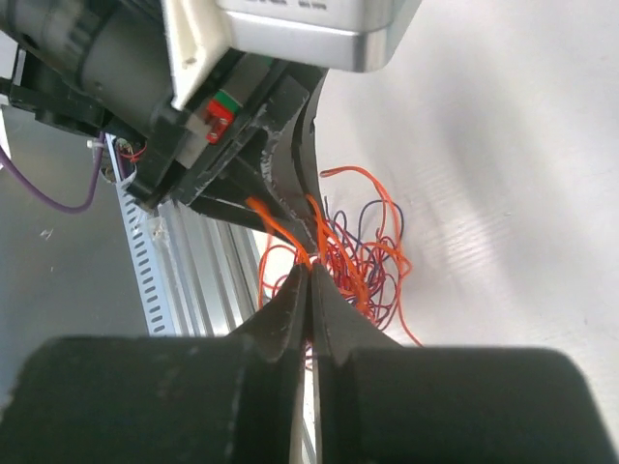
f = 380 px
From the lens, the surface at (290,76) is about 12 cm away.
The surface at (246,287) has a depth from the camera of 37 cm.
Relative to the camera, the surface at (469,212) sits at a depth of 28 cm.
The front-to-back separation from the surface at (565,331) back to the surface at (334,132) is 9 cm.
